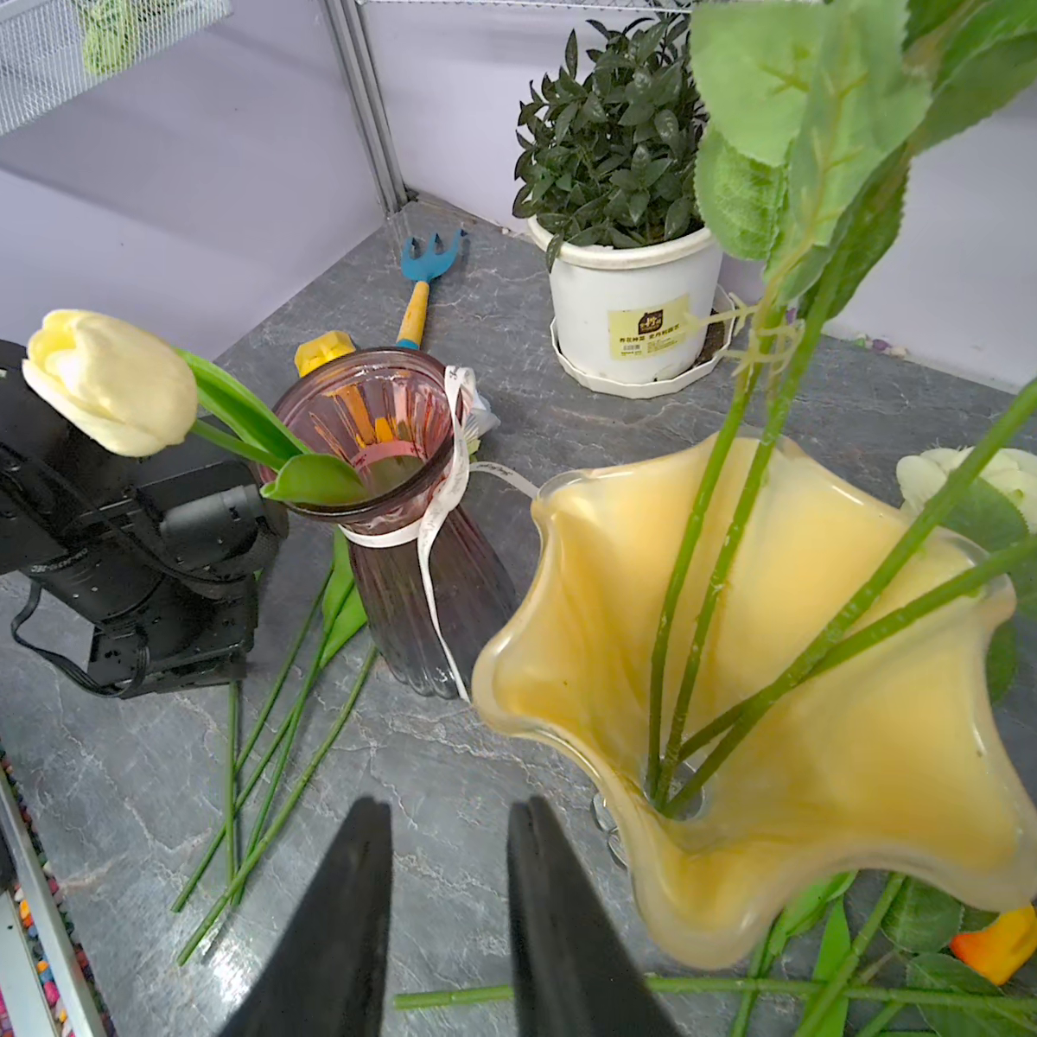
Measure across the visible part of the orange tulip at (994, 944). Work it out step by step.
Physical span ≈ 3.9 cm
Endpoints: (972, 968), (1033, 905)
Apparent span = √((1033 − 972)² + (968 − 905)²) = 88 px
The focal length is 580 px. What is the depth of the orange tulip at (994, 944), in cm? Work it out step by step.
Distance from the camera = focal length × physical span ÷ apparent span = 580 × 3.9 ÷ 88 = 25.7 cm
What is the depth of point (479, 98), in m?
0.641
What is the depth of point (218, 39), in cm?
62.3
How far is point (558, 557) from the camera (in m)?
0.193
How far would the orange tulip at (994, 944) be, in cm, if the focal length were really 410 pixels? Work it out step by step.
Distance from the camera = focal length × physical span ÷ apparent span = 410 × 3.9 ÷ 88 = 18.2 cm
